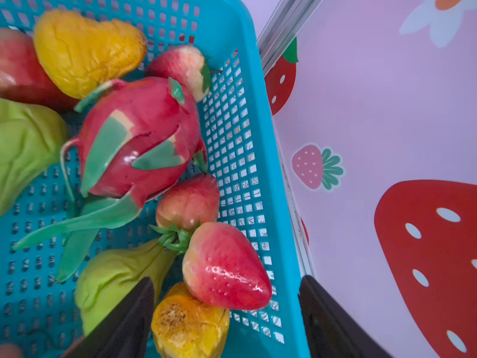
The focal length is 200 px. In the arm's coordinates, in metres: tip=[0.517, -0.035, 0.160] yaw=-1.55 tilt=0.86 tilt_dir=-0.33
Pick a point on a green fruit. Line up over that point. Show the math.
Green fruit: pixel (114, 271)
Going straight down, the gripper lands at: (192, 271)
Error right in the image ≈ -0.055 m
Error up in the image ≈ 0.001 m
Image right, in the arm's axes = (cos(yaw), sin(yaw)) = (cos(-1.55), sin(-1.55)) = (0.021, -1.000)
Image up, in the arm's axes = (-sin(yaw), cos(yaw)) = (1.000, 0.021)
Move = error right × image right + error up × image up = -0.055 × (0.021, -1.000) + 0.001 × (1.000, 0.021) = (0.000, 0.055) m
Target = tip + move = (0.517, -0.035) + (0.000, 0.055) = (0.517, 0.020) m
Distance to move = √(0.000² + 0.055²) = 0.055 m
Lined up before the move (within 0.02 m)? 0.055 ≥ 0.02, so no
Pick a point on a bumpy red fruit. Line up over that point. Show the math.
Bumpy red fruit: pixel (225, 277)
Going straight down, the gripper lands at: (192, 271)
Error right in the image ≈ 0.023 m
Error up in the image ≈ -0.003 m
Image right, in the arm's axes = (cos(yaw), sin(yaw)) = (cos(-1.55), sin(-1.55)) = (0.021, -1.000)
Image up, in the arm's axes = (-sin(yaw), cos(yaw)) = (1.000, 0.021)
Move = error right × image right + error up × image up = 0.023 × (0.021, -1.000) + (-0.003) × (1.000, 0.021) = (-0.003, -0.023) m
Target = tip + move = (0.517, -0.035) + (-0.003, -0.023) = (0.514, -0.058) m
Distance to move = √((-0.003)² + (-0.023)²) = 0.023 m
Lined up before the move (within 0.02 m)? 0.023 ≥ 0.02, so no
